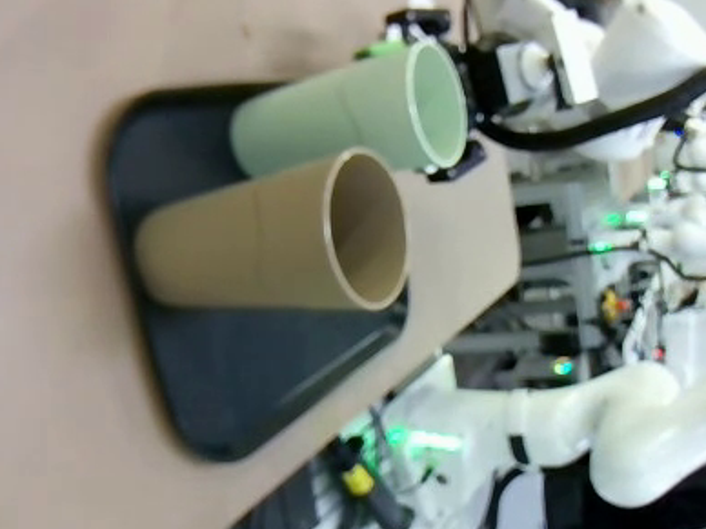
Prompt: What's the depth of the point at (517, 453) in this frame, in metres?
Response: It's 0.888m away.

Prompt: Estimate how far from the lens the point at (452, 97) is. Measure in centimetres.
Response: Approximately 46.8cm.

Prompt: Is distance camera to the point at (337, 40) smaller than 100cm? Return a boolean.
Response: True

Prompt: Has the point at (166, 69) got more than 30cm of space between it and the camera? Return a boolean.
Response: True

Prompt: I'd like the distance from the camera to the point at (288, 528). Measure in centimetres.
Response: The depth is 71.1cm.

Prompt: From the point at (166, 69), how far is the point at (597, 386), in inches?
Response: About 26.8in apart.

